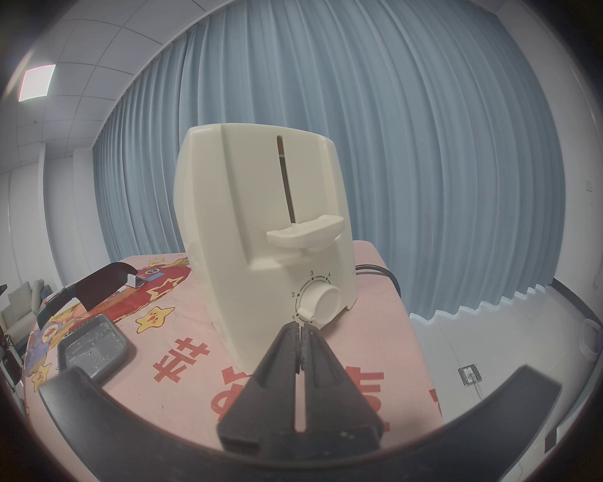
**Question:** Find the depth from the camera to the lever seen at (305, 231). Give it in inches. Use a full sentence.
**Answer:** From the viewpoint of this photo, the lever seen at (305, 231) is 3.3 in away.

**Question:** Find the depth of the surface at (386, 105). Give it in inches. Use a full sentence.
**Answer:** From the viewpoint of this photo, the surface at (386, 105) is 24.9 in away.

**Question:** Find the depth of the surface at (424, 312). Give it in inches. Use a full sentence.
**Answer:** From the viewpoint of this photo, the surface at (424, 312) is 34.8 in away.

